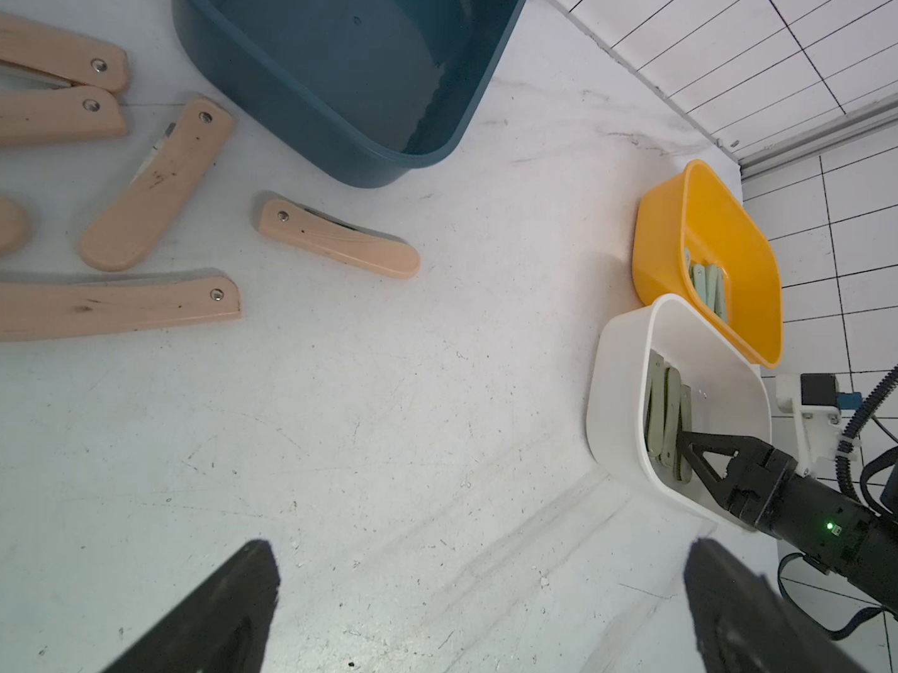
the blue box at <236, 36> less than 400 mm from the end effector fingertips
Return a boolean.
true

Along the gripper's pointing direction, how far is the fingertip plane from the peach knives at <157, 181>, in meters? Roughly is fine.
0.15 m

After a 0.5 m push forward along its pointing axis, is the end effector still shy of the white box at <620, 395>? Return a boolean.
false

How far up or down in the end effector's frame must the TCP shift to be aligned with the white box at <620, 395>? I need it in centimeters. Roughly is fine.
down 12 cm

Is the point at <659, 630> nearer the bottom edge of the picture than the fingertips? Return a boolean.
true

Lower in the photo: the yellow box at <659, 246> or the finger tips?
the finger tips

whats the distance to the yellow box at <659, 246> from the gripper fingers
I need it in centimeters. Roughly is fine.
39 cm

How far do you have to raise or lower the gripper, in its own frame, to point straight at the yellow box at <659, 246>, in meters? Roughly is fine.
down 0.04 m

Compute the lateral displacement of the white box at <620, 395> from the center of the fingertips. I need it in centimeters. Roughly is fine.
right 12 cm

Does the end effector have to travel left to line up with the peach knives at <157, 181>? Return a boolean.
true

